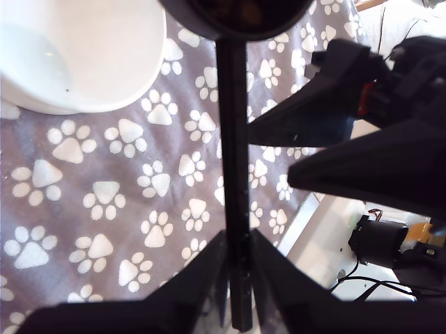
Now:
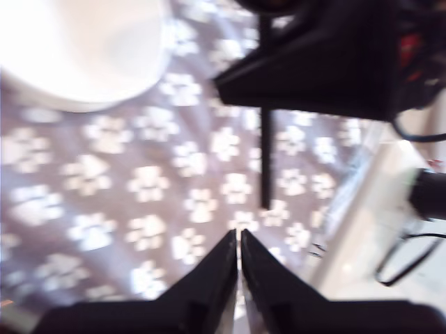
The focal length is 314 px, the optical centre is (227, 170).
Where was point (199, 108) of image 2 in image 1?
[173, 128]
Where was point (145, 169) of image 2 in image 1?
[103, 184]
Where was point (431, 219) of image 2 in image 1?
[365, 262]
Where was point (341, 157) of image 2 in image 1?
[294, 195]
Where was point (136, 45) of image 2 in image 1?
[123, 57]
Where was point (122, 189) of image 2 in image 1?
[73, 203]
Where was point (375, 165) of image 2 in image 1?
[324, 207]
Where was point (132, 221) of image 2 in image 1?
[79, 239]
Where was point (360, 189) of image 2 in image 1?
[308, 228]
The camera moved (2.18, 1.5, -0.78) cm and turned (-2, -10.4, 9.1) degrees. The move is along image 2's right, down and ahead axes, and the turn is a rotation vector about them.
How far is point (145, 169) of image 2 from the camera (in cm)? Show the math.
Match in image 1: (103, 184)
Lens distortion: small
With the camera's turn undone = (103, 184) rotated by (2, 10.4, -9.1) degrees = (168, 187)
Disparity in x = 168 - 145 = 23 px
Pixels from centre = 168 - 227 = -59 px
Depth = (focal length * move right - pixels from centre * move ahead) / disparity = (314 * 2.18 - (-59) * (-0.78)) / 23 = (684.52 - 46.02) / 23 = 638.5 / 23 = 27.8 cm
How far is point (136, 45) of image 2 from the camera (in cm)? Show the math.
Match in image 1: (123, 57)
Lens distortion: small
With the camera's turn undone = (123, 57) rotated by (2, 10.4, -9.1) degrees = (166, 63)
Disparity in x = 166 - 136 = 30 px
Pixels from centre = 166 - 227 = -61 px
Depth = (focal length * move right - pixels from centre * move ahead) / disparity = (314 * 2.18 - (-61) * (-0.78)) / 30 = (684.52 - 47.58) / 30 = 636.94 / 30 = 21.2 cm
